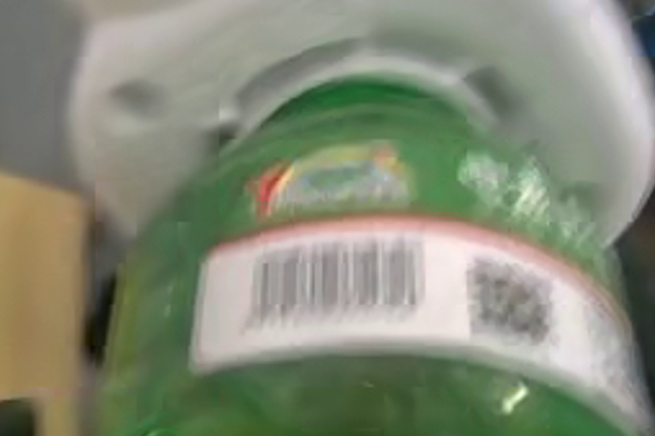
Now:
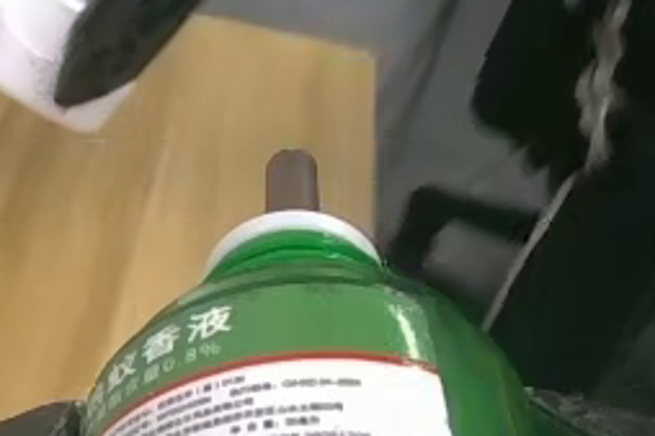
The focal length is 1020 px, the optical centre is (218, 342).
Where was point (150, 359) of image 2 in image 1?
moved
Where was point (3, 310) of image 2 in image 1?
out of view
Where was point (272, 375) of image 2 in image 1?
moved
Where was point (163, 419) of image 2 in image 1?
moved
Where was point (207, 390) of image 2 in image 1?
moved
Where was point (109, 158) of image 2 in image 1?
out of view
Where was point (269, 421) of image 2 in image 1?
moved
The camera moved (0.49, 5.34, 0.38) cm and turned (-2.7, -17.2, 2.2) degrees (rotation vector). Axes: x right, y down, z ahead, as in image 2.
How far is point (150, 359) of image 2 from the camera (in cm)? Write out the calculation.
Same point in image 1: it moved, so can't triangulate
Depth by eye ≈ 8.4 cm
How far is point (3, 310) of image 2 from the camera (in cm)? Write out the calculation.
Same point in image 1: out of view, so can't triangulate
Depth by eye ≈ 39.1 cm
